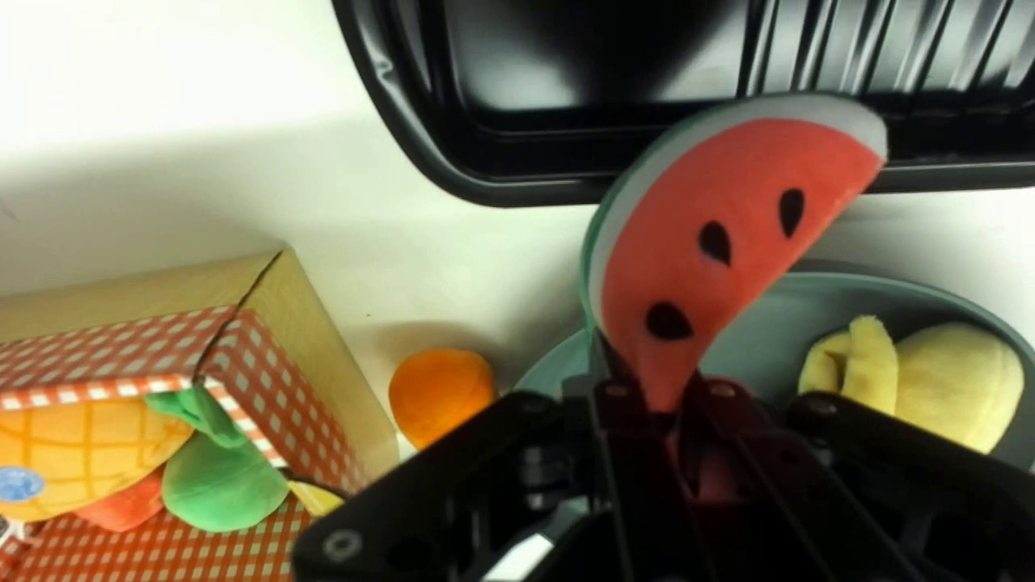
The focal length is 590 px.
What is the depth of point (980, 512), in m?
0.095
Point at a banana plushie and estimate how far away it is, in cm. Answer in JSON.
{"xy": [943, 381], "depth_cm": 22.8}
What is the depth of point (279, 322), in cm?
23.0
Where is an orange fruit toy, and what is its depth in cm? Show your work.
Position in the image: (440, 389)
Edge pixels: (395, 416), (483, 358)
Apparent size = √((483 − 395)² + (416 − 358)²) = 105 px
Actual size ≈ 5.1 cm
Distance from the camera = focal length × actual size ÷ apparent size = 590 × 5.1 ÷ 105 = 28.7 cm
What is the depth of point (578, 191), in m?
0.205
